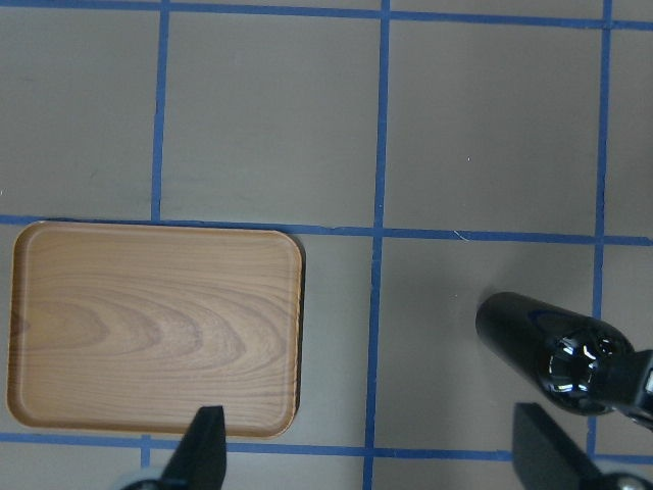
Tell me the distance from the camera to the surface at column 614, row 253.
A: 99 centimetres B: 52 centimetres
B

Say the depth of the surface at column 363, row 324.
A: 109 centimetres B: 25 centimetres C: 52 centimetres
C

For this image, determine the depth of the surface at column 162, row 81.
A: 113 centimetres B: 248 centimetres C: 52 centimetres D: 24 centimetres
C

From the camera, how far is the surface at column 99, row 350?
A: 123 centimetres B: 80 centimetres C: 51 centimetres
C

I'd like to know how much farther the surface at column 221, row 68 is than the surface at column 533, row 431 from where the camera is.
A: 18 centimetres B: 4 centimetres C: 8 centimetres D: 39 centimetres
D

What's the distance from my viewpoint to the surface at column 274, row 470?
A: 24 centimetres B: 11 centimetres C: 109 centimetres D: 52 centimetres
D

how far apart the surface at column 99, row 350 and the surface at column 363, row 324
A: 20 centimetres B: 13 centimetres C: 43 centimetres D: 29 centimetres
D

